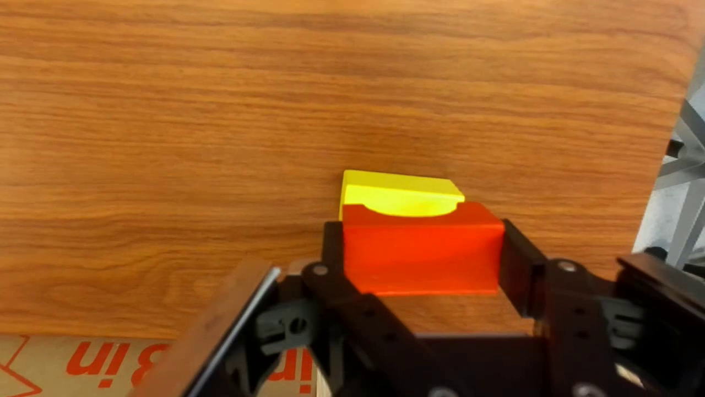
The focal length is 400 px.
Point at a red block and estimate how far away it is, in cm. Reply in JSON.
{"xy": [412, 255], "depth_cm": 15.4}
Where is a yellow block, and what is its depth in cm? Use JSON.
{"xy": [397, 194], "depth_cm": 19.6}
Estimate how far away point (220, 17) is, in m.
0.203
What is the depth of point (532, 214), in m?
0.245
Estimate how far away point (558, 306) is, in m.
0.096
